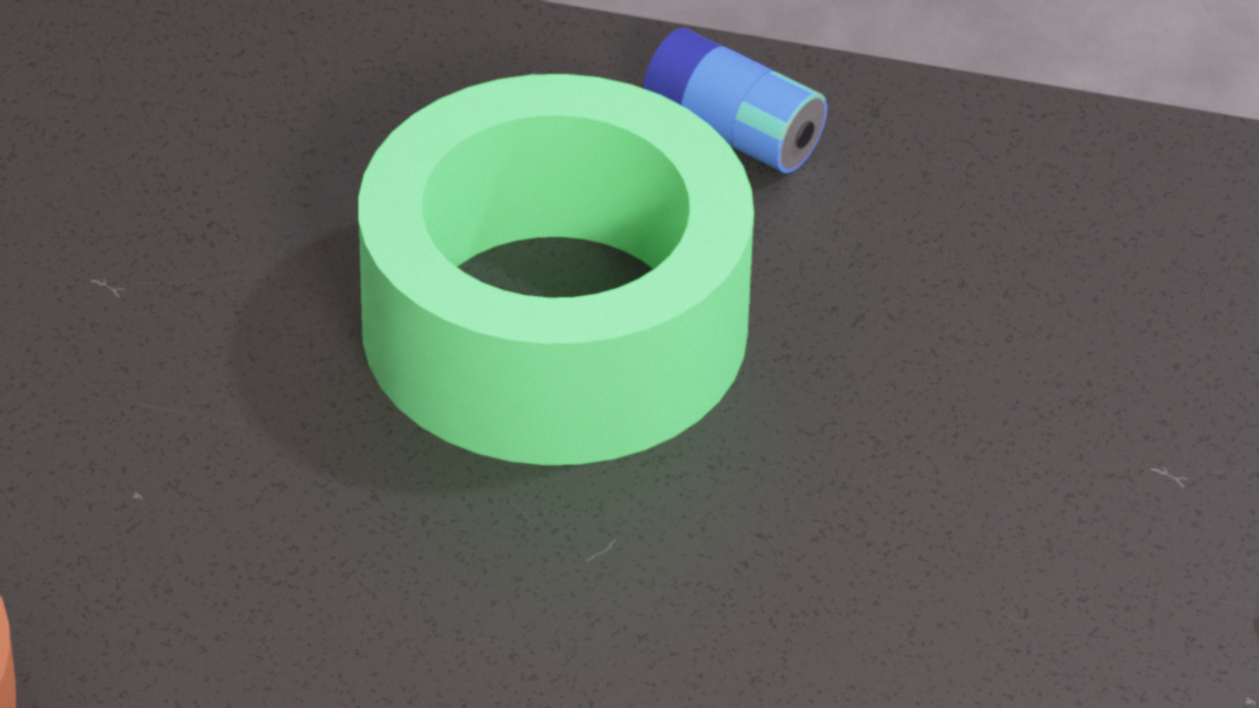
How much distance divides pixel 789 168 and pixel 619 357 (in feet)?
0.438

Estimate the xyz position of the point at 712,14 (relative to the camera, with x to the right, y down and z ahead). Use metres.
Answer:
(0.044, -0.181, 2.500)

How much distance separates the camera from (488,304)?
130.2 cm

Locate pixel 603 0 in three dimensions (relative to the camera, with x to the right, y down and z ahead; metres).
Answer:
(-0.014, -0.188, 2.506)

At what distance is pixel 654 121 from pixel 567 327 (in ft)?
0.292

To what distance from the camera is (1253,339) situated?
136.6cm

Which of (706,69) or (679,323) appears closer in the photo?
(679,323)

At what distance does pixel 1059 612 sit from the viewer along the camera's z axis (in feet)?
4.228

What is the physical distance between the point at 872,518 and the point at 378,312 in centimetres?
15.1

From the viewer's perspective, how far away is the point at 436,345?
1.307m

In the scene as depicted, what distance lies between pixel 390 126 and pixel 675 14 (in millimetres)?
1085

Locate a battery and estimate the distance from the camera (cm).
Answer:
(739, 98), 140.2 cm

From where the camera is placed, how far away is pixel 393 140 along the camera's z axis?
1.349m

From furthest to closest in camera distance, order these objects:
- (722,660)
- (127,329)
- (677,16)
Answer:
(677,16)
(127,329)
(722,660)

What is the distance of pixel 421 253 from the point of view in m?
1.316

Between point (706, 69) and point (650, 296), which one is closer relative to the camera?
point (650, 296)

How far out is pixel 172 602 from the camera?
4.217 feet

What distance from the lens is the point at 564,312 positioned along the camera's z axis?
1.300 m
